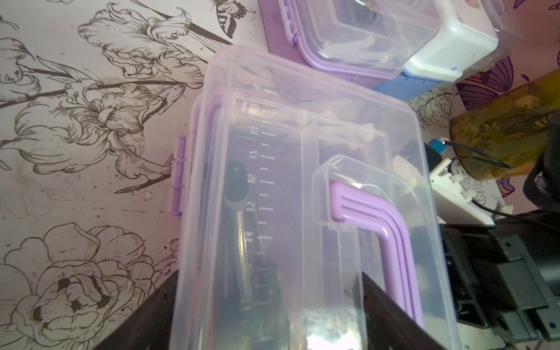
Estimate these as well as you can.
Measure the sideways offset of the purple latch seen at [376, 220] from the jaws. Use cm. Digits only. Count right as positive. +5.5
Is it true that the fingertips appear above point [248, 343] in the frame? yes
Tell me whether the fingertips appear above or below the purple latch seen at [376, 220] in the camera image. below
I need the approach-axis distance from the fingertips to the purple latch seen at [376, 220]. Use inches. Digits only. 0.7
